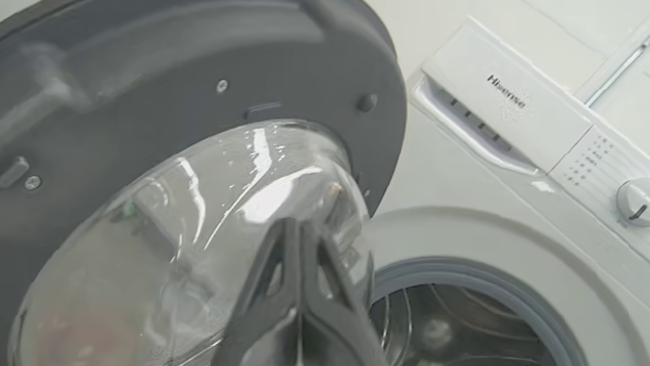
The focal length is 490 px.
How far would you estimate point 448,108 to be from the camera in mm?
510

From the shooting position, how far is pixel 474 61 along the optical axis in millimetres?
490

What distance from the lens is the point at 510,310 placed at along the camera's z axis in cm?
56.5

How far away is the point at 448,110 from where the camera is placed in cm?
51.0
